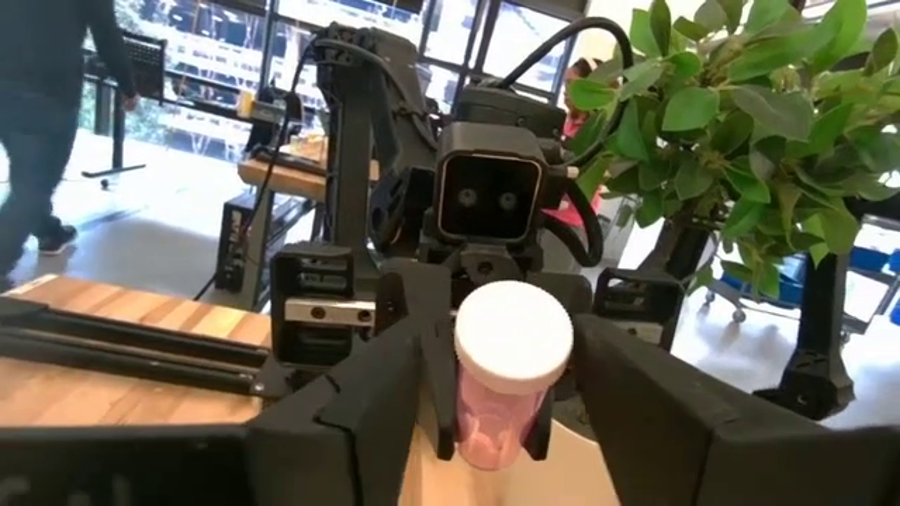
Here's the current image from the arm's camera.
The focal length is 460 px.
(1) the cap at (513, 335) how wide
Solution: Maybe 0.025 m.
